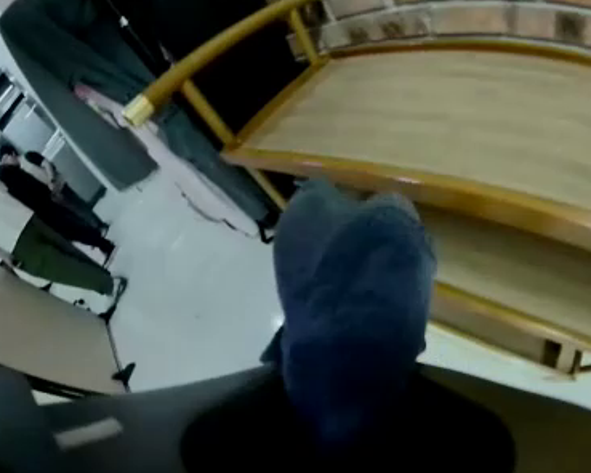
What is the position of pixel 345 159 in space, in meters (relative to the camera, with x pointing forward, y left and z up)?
(0.204, -0.042, 0.068)

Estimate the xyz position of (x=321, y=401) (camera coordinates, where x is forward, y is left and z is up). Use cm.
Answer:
(6.6, -0.6, -5.1)

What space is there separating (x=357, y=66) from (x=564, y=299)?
1.526 ft

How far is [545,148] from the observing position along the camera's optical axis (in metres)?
0.118

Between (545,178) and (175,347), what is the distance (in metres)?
1.462

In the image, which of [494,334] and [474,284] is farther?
[494,334]

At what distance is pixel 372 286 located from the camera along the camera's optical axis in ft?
0.226

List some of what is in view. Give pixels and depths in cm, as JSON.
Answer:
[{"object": "shelf", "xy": [524, 145], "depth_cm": 12.9}, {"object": "cloth", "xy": [351, 300], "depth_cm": 6.9}]

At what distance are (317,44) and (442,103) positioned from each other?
40.5 cm

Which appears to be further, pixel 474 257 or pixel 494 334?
pixel 494 334

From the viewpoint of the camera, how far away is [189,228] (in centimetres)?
169.6

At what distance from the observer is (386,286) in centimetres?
6.8

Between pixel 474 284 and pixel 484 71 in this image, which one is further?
pixel 474 284

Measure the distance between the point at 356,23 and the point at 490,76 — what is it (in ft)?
1.006

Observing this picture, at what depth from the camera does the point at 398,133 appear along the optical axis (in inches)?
8.04

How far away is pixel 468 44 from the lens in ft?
0.739

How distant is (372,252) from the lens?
0.237ft

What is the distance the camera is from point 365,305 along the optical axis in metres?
0.067
